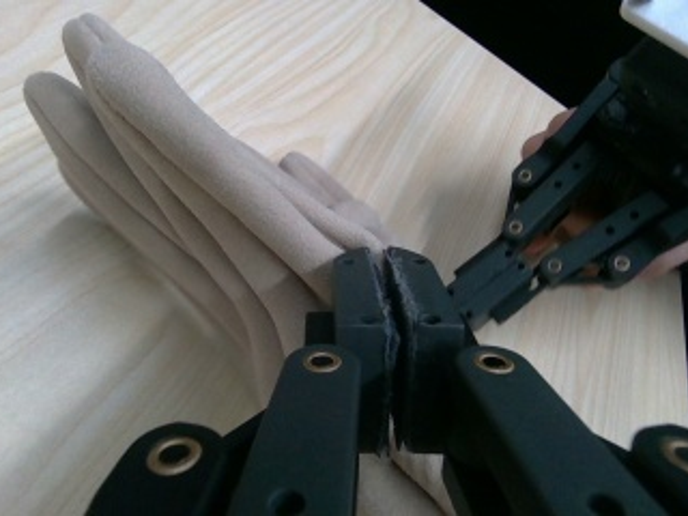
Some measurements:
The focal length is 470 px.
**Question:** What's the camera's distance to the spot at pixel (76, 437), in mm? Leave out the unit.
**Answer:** 128

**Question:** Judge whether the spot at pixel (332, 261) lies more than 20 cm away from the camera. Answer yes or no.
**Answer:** no

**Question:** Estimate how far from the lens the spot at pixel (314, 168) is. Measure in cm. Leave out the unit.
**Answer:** 21.1

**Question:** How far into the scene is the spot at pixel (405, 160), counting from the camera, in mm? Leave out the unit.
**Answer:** 259

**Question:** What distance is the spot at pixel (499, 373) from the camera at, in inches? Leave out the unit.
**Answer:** 2.7

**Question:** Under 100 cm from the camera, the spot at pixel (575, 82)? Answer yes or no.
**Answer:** yes

